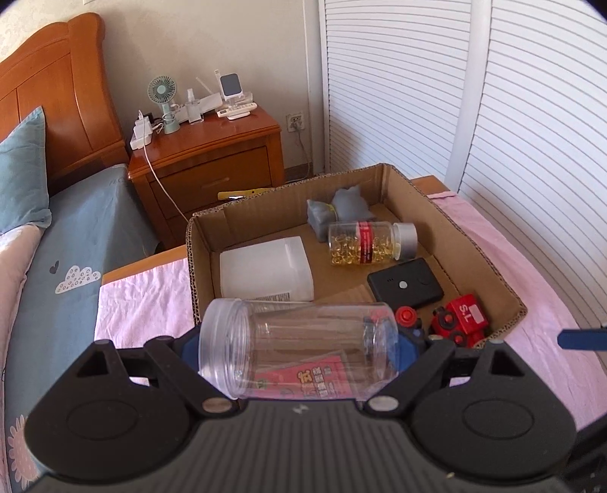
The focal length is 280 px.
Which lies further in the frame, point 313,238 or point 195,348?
point 313,238

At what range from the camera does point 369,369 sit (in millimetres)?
113

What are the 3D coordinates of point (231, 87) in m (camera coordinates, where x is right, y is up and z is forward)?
(-0.224, 0.557, 0.799)

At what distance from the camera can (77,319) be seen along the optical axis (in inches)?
15.25

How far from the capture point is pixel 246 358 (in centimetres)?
11.3

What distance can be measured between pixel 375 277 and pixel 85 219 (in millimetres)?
712

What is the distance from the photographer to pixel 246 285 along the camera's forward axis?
0.246 m

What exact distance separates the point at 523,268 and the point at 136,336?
19.21 inches

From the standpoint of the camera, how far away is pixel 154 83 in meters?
0.713

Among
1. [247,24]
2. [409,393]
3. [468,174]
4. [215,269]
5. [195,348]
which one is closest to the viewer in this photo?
[409,393]

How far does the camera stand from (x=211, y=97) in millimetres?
895

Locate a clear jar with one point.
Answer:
(296, 349)

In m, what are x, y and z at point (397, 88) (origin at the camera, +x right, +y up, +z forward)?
(0.290, 0.494, 0.698)

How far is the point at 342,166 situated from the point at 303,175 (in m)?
0.255

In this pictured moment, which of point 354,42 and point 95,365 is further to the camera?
point 354,42

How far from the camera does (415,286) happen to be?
10.23 inches

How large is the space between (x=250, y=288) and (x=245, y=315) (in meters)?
0.125

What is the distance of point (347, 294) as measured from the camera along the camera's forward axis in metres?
0.275
